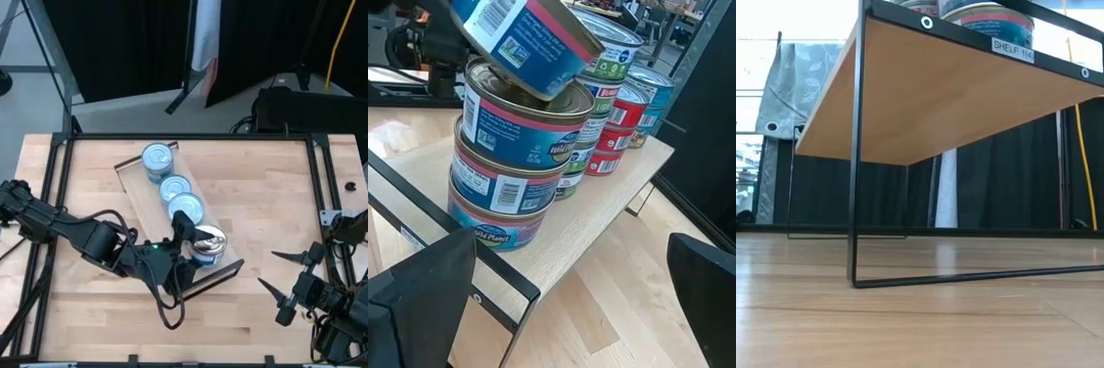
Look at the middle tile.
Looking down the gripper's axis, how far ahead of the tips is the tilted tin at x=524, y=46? 0.08 m
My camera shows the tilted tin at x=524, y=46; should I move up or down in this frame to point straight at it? up
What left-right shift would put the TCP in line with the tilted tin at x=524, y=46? 0.02 m left
